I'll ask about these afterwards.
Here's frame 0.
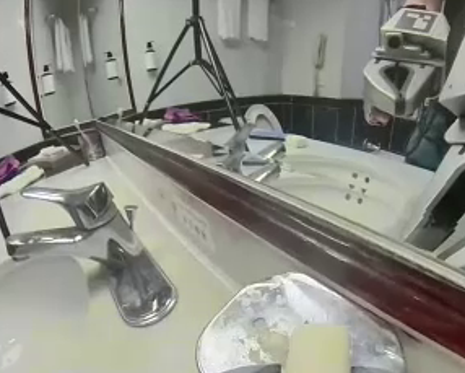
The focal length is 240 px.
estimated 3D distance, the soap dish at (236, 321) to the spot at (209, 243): 0.155 m
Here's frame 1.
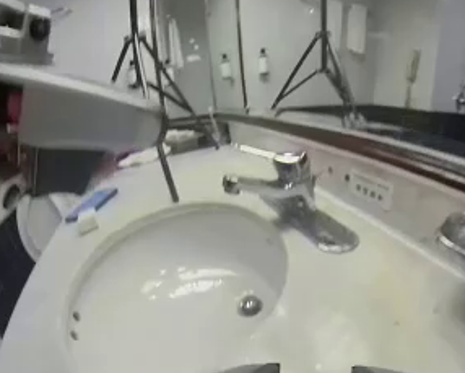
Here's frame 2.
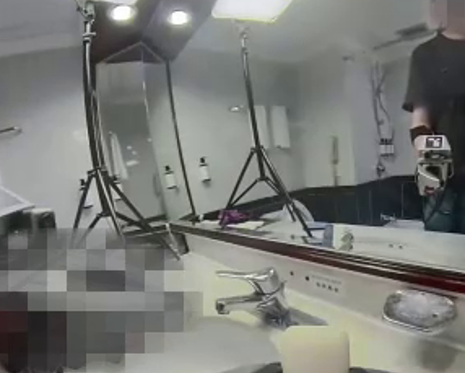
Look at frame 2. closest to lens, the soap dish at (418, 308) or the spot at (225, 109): The soap dish at (418, 308)
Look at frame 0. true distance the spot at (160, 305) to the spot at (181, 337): 0.052 m
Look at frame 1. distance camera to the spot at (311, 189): 0.403 m
